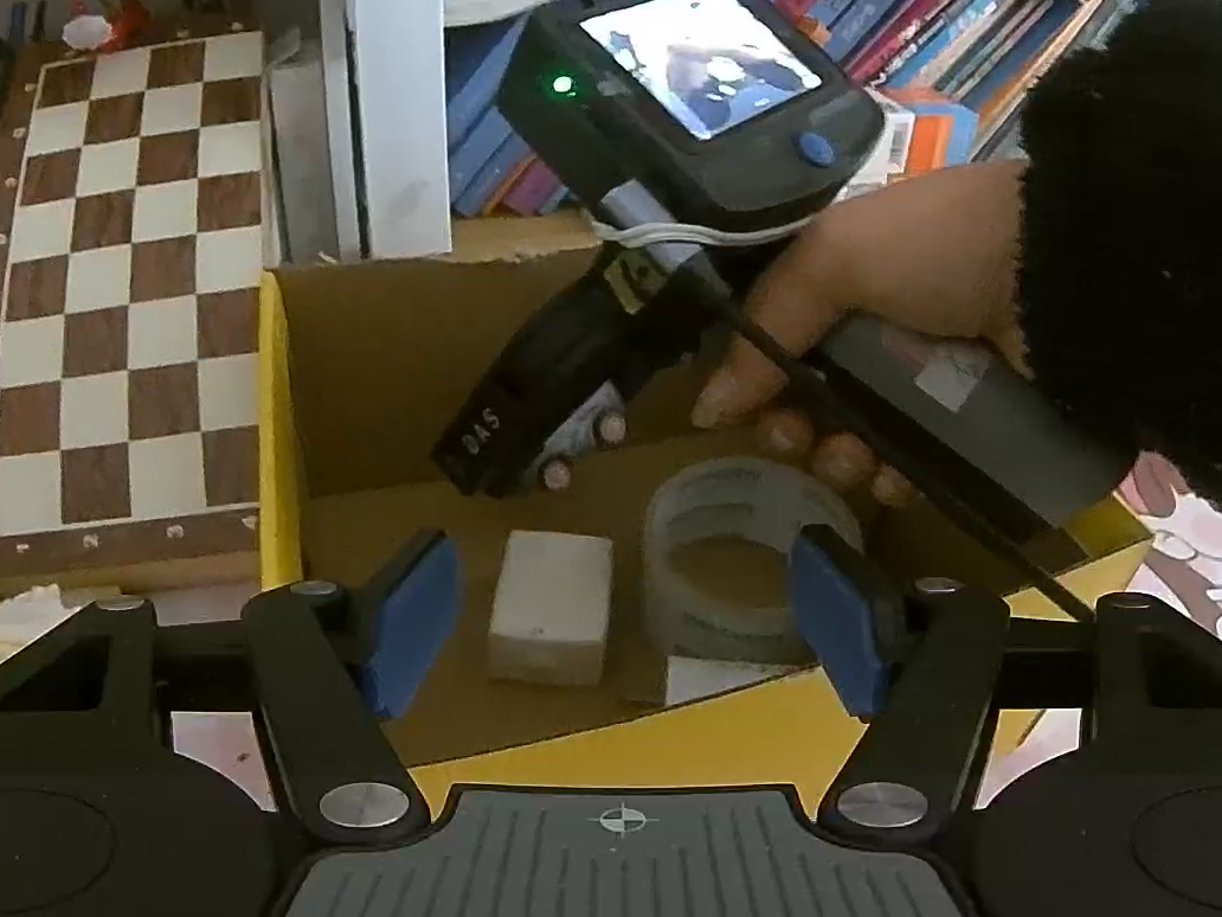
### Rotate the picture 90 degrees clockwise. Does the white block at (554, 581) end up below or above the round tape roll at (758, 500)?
above

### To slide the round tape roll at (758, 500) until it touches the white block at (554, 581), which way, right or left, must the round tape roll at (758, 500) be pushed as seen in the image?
left

